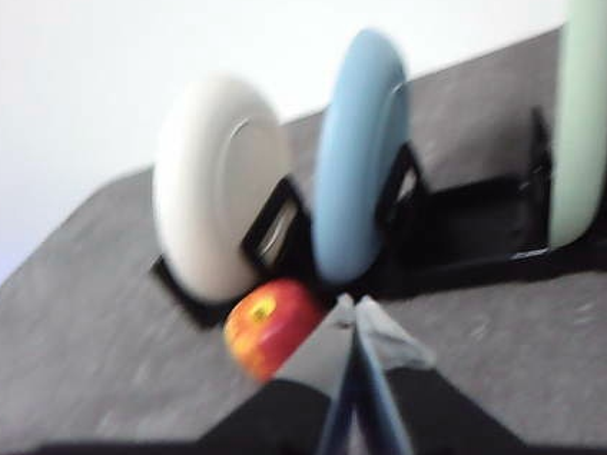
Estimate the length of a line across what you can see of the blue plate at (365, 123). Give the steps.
Physical span ≈ 17.5 cm
Opposite edges: (327, 281), (388, 40)
Span in the image = √((388 - 327)² + (281 - 40)²) = 249 px
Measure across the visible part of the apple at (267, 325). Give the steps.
Physical span ≈ 6.7 cm
Opposite edges: (236, 360), (302, 287)
Span in the image = √((302 - 236)² + (360 - 287)²) = 98 px
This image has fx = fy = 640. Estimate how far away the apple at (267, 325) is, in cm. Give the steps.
Distance = focal length × physical span / span in the image = 640 × 6.7 / 98 = 43.8 cm
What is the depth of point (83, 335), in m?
0.696
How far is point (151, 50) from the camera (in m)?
0.937
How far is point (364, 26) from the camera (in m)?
0.829
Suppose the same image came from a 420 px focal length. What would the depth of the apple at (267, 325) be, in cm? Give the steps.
Distance = focal length × physical span / span in the image = 420 × 6.7 / 98 = 28.7 cm
